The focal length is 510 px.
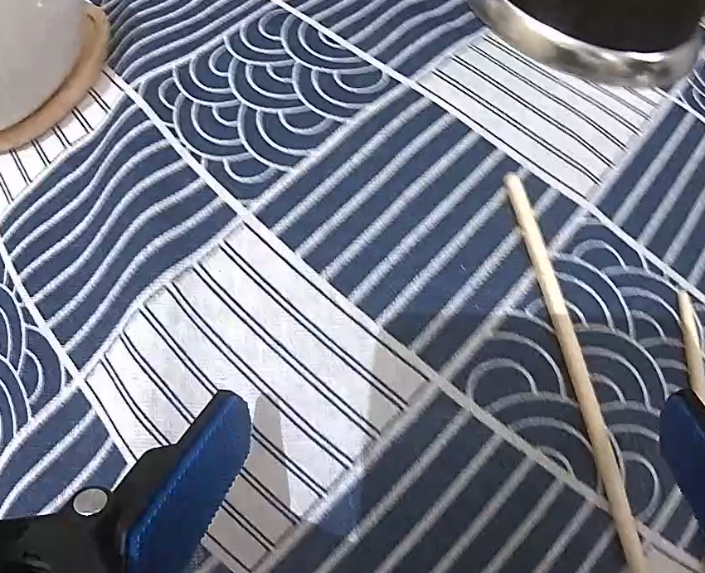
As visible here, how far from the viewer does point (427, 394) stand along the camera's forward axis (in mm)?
131

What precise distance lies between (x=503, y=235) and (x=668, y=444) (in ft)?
0.255

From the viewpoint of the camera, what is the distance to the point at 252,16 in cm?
18.7

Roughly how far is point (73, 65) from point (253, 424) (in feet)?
0.500

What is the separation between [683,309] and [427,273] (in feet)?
0.267

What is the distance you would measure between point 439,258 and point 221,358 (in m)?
0.068

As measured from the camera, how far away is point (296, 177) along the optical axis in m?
0.157

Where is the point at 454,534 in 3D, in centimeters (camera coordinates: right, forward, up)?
(2.3, 11.7, -6.3)

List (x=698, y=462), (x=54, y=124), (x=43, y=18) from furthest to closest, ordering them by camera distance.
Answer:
(x=54, y=124), (x=43, y=18), (x=698, y=462)

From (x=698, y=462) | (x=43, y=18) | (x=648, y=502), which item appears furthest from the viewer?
(x=43, y=18)

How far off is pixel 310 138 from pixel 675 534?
0.166m

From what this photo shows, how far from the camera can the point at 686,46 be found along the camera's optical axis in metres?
0.164

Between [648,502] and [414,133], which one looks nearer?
[648,502]

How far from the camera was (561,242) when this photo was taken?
5.71 inches

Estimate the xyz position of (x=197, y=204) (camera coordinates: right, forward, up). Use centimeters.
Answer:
(-4.9, 15.5, 2.5)

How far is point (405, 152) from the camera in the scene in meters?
0.159

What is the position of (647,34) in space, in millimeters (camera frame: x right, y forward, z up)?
(109, 153, 96)

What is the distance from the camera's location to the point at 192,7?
0.192 meters

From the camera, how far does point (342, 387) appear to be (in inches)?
5.22

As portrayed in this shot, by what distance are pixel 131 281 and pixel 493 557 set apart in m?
0.127

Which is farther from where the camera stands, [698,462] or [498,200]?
[498,200]

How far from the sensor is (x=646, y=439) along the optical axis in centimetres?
12.1
